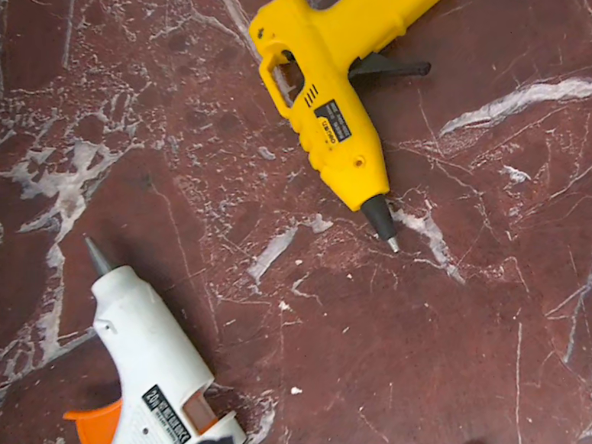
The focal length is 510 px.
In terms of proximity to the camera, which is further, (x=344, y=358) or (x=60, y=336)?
(x=60, y=336)

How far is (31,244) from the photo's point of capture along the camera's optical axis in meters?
0.34

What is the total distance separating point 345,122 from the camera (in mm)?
255

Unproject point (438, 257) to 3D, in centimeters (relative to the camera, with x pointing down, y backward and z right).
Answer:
(1.7, -26.3, 7.5)

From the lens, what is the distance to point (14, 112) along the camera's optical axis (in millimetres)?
346

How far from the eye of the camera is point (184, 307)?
1.008 feet

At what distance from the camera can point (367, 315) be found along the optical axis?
27.4cm

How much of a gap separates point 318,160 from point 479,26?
0.11m

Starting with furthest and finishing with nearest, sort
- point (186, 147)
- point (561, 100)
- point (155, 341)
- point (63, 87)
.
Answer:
1. point (63, 87)
2. point (186, 147)
3. point (155, 341)
4. point (561, 100)

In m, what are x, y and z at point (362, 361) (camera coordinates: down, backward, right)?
(0.067, -0.274, 0.036)

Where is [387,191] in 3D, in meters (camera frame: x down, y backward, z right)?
(-0.015, -0.274, 0.050)

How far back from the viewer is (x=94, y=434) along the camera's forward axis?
30.3 centimetres

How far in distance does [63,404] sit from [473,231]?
22.9 centimetres

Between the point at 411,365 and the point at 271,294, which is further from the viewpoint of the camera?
the point at 271,294

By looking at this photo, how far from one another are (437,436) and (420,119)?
153mm

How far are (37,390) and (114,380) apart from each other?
4.1 centimetres

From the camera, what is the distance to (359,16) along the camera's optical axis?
260 mm

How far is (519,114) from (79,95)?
246 millimetres

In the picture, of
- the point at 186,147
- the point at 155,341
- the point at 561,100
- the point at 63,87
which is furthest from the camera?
the point at 63,87

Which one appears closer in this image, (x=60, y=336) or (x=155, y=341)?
(x=155, y=341)

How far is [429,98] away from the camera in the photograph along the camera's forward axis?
0.27 m

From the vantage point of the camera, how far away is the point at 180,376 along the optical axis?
0.28m

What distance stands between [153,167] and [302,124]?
95 mm
